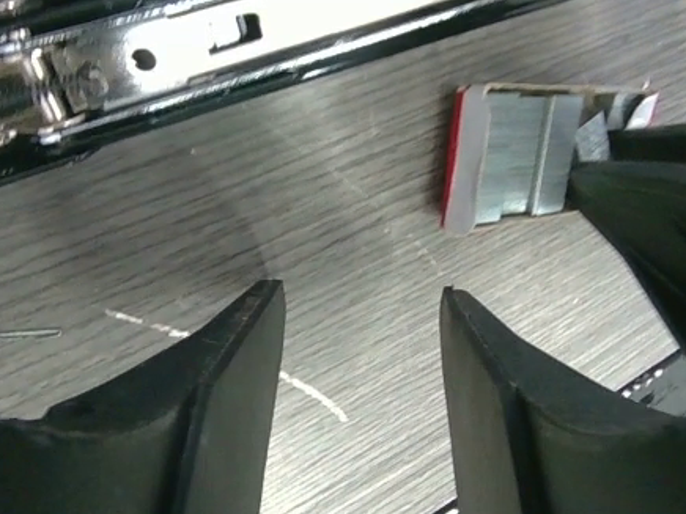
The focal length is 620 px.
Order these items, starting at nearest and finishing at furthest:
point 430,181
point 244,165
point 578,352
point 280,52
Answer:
point 280,52 → point 244,165 → point 430,181 → point 578,352

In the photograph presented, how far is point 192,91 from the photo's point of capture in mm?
104

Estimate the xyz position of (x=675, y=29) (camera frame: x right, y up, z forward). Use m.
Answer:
(0.109, 0.074, 0.192)

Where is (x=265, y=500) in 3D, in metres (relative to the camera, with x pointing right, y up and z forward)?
(-0.023, -0.071, 0.184)

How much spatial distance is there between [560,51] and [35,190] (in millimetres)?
141

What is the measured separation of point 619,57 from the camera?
0.185 metres

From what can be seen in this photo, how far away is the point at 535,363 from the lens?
0.309 ft

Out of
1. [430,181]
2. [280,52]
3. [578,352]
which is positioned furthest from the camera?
[578,352]

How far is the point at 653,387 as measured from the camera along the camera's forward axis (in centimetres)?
26.7

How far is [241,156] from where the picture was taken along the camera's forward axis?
0.140 m

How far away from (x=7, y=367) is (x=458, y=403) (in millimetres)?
95

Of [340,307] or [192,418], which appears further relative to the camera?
[340,307]

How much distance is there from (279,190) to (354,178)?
21 mm

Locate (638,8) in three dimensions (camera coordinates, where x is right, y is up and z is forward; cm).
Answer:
(9.1, 7.6, 18.1)

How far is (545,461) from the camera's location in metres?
0.062

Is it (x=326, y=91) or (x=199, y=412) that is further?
(x=326, y=91)

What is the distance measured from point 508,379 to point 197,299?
0.085 meters

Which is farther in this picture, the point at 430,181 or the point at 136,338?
the point at 430,181

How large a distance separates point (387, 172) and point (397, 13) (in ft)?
0.169

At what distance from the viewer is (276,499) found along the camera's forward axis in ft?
0.609

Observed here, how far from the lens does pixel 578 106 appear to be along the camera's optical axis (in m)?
0.175

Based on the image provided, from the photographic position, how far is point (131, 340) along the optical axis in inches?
5.71

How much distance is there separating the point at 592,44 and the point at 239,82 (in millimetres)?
121
